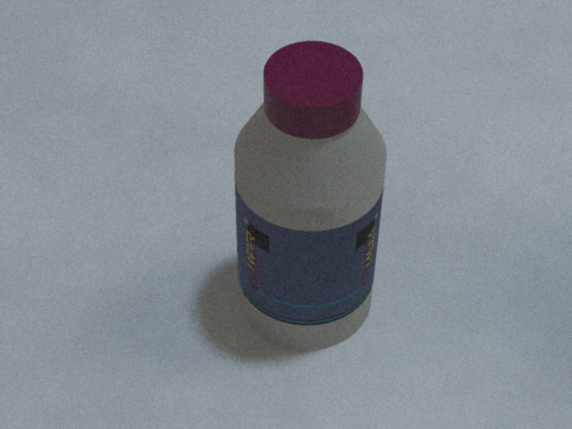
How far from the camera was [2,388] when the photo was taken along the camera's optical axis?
40.4 centimetres

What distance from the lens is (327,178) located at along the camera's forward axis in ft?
1.170

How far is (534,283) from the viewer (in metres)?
0.437

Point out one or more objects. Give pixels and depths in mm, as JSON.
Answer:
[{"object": "bottle", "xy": [308, 199], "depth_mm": 358}]

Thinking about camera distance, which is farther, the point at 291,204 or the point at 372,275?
the point at 372,275

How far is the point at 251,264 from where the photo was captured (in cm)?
39.4

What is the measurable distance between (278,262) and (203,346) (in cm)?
5.4

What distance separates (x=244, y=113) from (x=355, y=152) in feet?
0.476

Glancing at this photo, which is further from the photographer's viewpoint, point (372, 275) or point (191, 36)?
point (191, 36)

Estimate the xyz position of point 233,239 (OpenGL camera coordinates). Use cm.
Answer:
(-2.0, -0.9, -45.0)

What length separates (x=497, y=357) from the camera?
1.361 feet

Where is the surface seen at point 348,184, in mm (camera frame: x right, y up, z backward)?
(19, 9, -360)

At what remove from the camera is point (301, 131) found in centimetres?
34.9

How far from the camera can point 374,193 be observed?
1.216 ft

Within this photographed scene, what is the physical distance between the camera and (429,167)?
0.477m

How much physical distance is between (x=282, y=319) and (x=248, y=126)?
7.3 centimetres

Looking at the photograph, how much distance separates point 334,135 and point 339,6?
8.16 inches

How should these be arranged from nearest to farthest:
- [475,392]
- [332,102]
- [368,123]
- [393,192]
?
[332,102]
[368,123]
[475,392]
[393,192]
